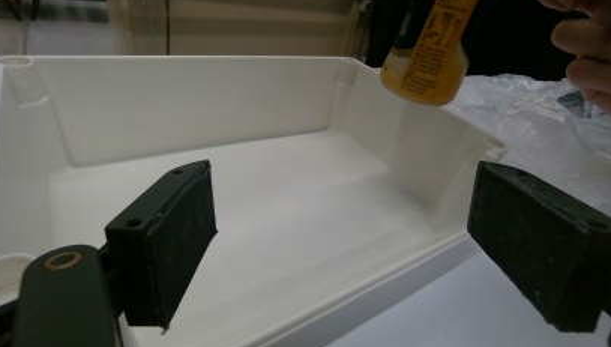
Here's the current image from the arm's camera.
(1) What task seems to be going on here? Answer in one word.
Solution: Placing
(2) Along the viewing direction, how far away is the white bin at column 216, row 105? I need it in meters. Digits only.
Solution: 0.293
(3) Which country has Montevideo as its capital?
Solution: Uruguay
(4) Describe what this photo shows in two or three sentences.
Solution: An empty white plastic bin with rounded corner posts sits on a white surface, seen between two black gripper jaws. At the upper right, a yellow bottle with dark printing is partly in view, with part of a hand near it. Crumpled clear plastic lies on the surface to the right.
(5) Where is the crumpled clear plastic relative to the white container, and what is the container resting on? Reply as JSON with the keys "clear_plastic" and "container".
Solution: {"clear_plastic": "to the right of the white container", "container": "on a white surface"}
